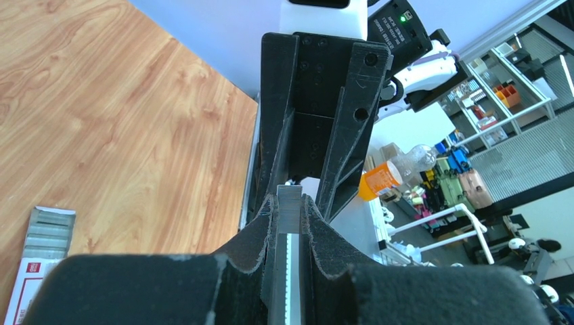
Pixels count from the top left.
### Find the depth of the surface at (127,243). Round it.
Roughly 38 centimetres.

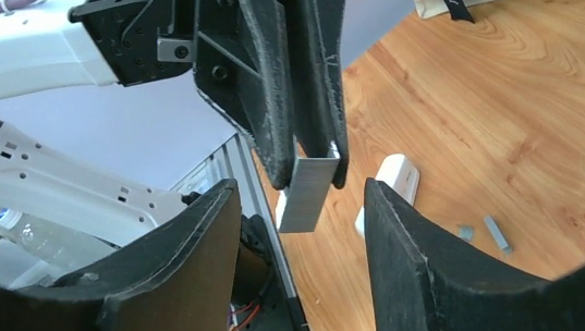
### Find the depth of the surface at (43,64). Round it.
Roughly 30 centimetres.

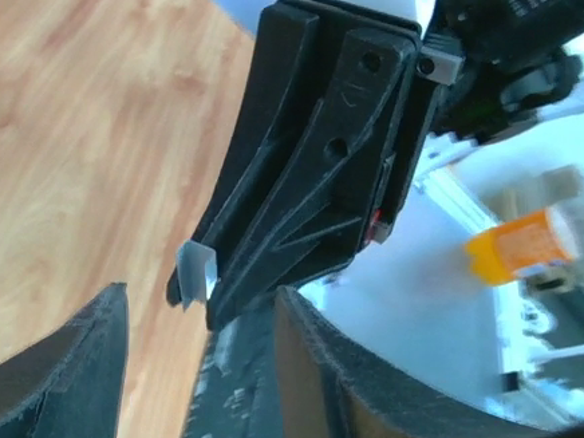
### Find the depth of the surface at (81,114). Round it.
Roughly 51 centimetres.

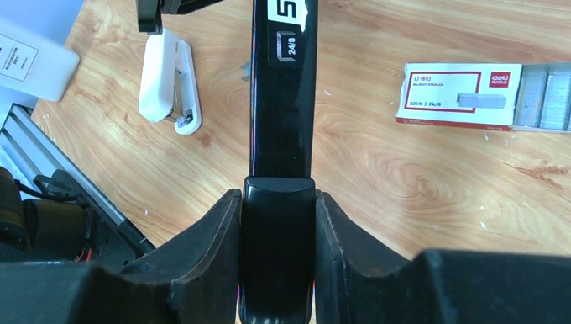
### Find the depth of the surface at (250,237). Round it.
Roughly 13 centimetres.

